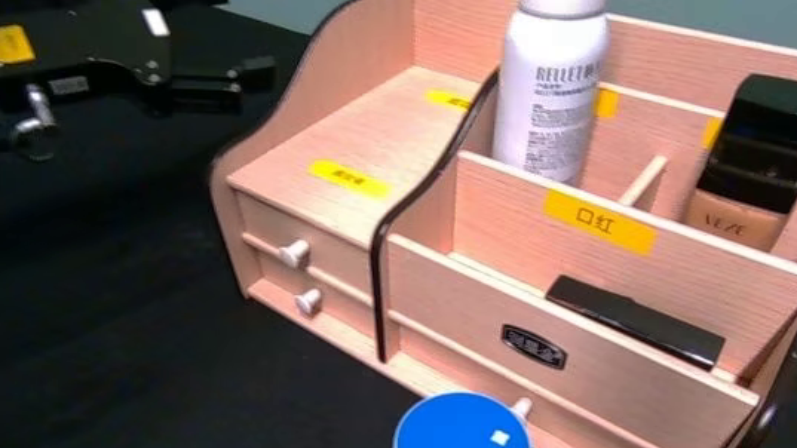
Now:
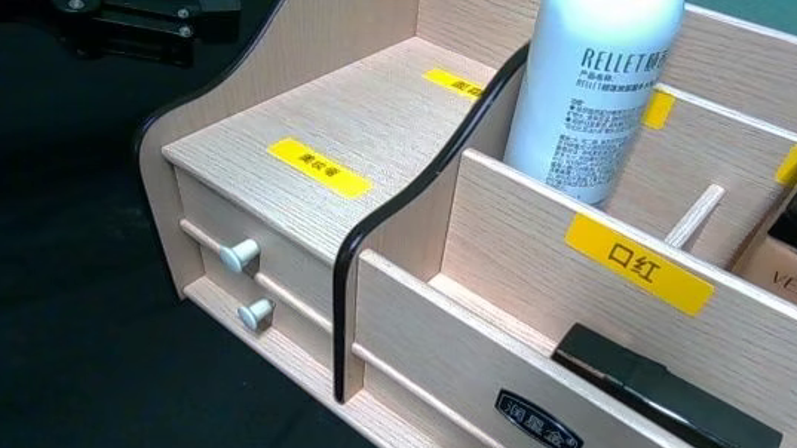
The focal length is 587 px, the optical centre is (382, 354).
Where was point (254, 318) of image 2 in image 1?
[308, 303]
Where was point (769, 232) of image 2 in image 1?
[697, 185]
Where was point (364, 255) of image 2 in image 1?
[391, 238]
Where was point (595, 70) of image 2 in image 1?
[547, 82]
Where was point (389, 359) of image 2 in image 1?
[418, 318]
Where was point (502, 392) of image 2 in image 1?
[505, 326]
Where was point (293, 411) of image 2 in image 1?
[346, 374]
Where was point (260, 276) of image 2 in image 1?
[310, 269]
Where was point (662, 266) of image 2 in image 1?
[616, 220]
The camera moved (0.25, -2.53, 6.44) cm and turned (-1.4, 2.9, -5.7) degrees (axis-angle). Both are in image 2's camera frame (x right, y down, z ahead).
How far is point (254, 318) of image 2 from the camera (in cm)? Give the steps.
Match in image 1: (308, 303)
Lens distortion: small
Corrected for the turn = (308, 303) rotated by (1.4, -2.9, 5.7) degrees = (284, 279)
Shift in y = 279 − 318 = -39 px
Pixels from centre = 279 − 354 = -75 px
Depth = (focal length × move down − pixels from centre × move ahead) / shift = (587 × (-2.53) − (-75) × 6.44) / (-39) = (-1485.11 − (-483)) / (-39) = -1002.11 / (-39) = 25.7 cm
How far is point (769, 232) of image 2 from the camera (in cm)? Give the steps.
Match in image 1: (697, 185)
Lens distortion: small
Corrected for the turn = (697, 185) rotated by (1.4, -2.9, 5.7) degrees = (677, 204)
Shift in x = 677 − 769 = -92 px
Pixels from centre = 677 − 382 = 295 px
Depth = (focal length × move right − pixels from centre × move ahead) / shift = (587 × 0.25 − 295 × 6.44) / (-92) = (146.75 − 1899.8) / (-92) = -1753.05 / (-92) = 19.1 cm
